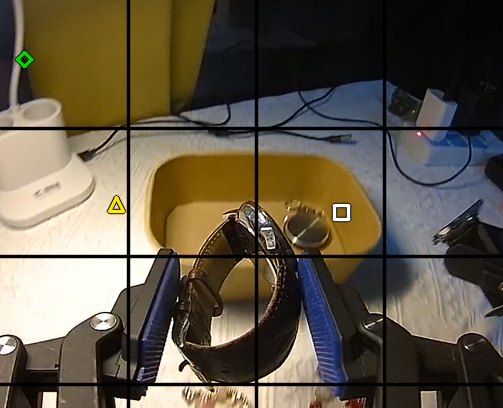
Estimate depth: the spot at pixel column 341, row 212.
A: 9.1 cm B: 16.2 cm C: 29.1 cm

C

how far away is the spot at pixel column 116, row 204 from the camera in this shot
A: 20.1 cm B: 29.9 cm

B

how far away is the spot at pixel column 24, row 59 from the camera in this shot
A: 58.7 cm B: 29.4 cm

B

